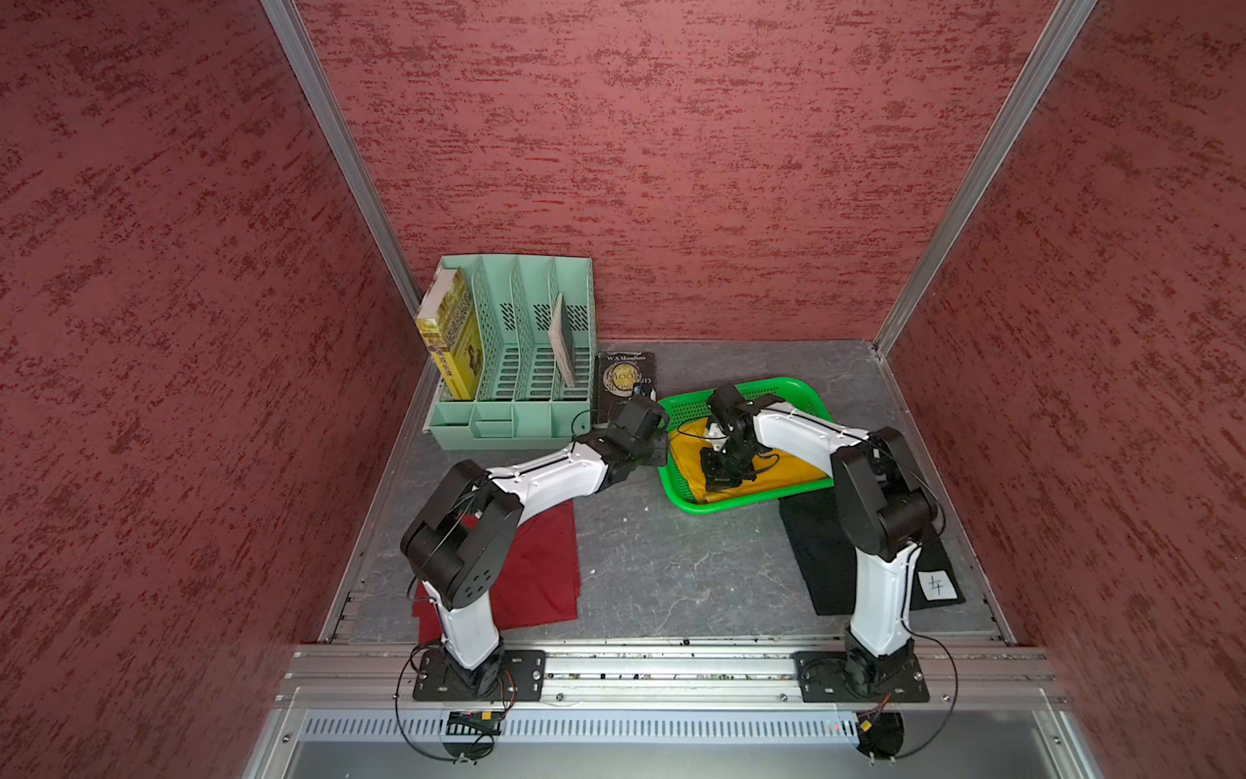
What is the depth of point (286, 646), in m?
0.757
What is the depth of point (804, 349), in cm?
123.4
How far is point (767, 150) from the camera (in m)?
0.883
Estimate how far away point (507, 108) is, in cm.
82.7
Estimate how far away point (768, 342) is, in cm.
124.6
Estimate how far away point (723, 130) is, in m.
0.851
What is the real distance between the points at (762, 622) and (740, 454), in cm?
29.1
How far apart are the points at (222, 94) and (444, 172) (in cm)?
34.1
